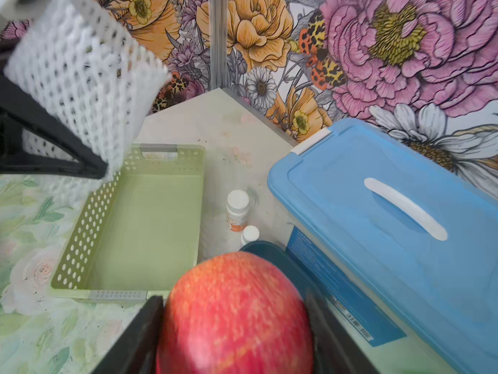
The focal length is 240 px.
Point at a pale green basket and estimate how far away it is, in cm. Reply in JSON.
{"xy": [132, 243], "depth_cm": 46.7}
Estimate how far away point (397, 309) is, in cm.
26.1
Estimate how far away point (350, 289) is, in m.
0.346
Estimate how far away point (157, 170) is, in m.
0.571
